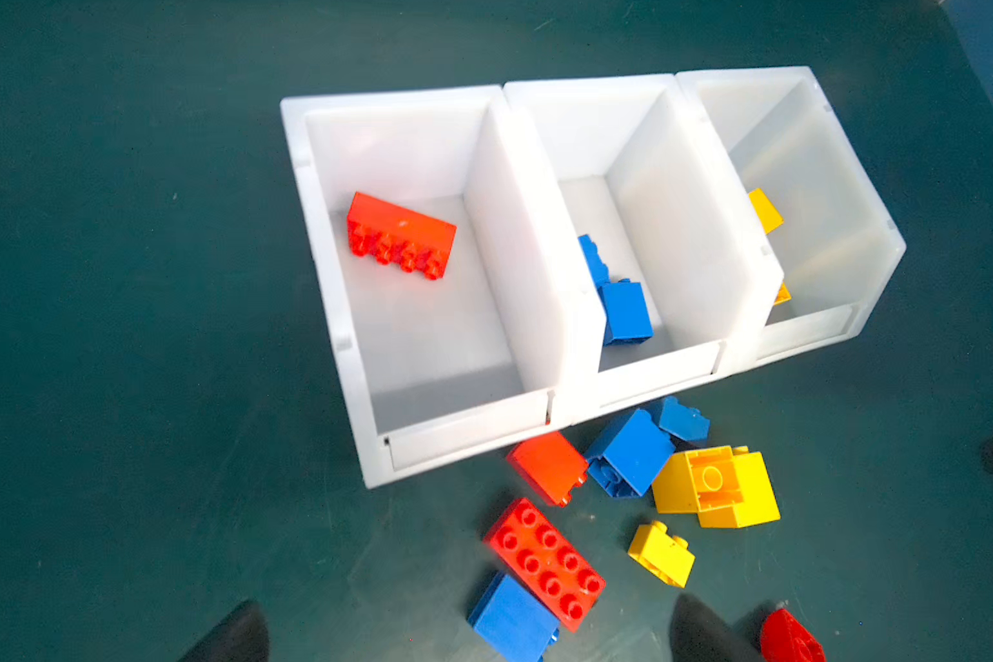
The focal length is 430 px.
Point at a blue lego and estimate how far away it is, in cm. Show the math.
Position in the image: (520, 626)
Edges: (483, 594), (544, 650)
Apparent size = sqrt((544 - 483)^2 + (650 - 594)^2) = 83 px
Physical size: about 4.1 cm
Depth = focal length * physical size / apparent size = 430 * 4.1 / 83 = 21.2 cm
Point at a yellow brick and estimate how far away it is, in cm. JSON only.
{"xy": [661, 551], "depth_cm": 25.7}
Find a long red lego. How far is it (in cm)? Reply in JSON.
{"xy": [790, 648], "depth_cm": 25.4}
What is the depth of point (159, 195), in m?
0.266
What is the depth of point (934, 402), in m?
0.351
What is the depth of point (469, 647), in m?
0.235
